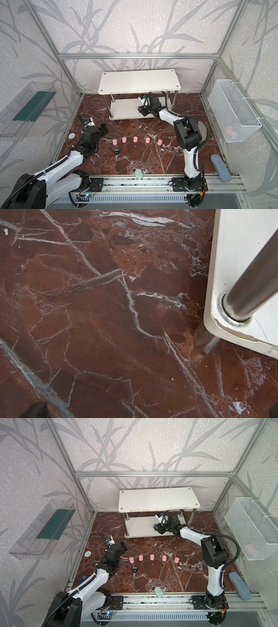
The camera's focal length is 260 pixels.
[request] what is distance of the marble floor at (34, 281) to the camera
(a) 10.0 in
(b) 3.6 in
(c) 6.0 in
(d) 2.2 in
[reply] a
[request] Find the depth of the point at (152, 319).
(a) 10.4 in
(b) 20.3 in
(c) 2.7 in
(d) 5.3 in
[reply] a
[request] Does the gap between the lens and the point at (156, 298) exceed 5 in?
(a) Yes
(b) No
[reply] a
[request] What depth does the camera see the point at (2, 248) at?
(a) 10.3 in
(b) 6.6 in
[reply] a
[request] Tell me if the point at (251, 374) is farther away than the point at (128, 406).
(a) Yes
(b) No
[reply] a
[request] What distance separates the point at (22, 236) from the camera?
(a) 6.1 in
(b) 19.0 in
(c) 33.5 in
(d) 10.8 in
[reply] d
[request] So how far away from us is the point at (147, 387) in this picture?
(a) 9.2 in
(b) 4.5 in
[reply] a
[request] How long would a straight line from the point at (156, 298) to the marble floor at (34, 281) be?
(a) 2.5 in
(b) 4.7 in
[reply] b
